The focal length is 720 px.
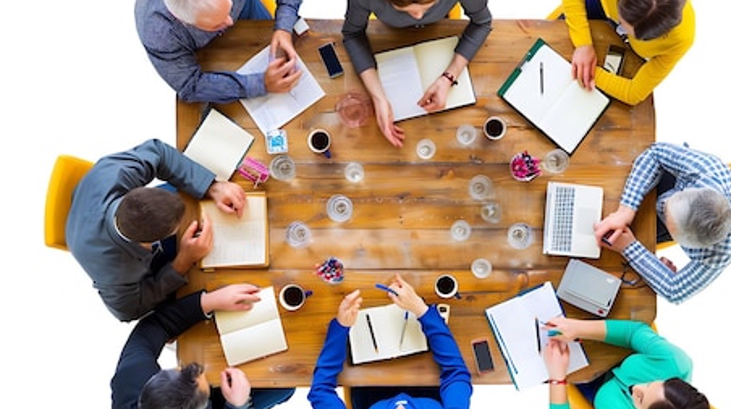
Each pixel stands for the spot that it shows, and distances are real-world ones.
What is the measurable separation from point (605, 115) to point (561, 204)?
1.18 feet

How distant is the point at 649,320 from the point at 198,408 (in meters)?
1.54

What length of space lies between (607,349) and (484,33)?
3.90ft

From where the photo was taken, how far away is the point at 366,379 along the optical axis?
2.46 meters

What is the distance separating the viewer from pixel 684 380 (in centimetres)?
226

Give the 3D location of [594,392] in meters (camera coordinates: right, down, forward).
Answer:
(0.86, 0.70, 2.65)

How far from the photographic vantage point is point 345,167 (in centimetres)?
253

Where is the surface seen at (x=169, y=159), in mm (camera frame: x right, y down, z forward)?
(-657, -151, 2463)

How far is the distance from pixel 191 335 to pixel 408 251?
80cm

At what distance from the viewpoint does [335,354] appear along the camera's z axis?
2.41 meters

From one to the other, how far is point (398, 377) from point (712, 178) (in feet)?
4.07

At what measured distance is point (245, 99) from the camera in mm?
2547

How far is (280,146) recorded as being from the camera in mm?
2524

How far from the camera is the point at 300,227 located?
251 cm

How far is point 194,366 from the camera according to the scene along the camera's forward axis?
7.53 feet

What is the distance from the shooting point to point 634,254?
7.91ft

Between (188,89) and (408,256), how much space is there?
94 centimetres

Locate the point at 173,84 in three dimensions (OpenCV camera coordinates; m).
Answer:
(-0.64, -0.40, 2.48)
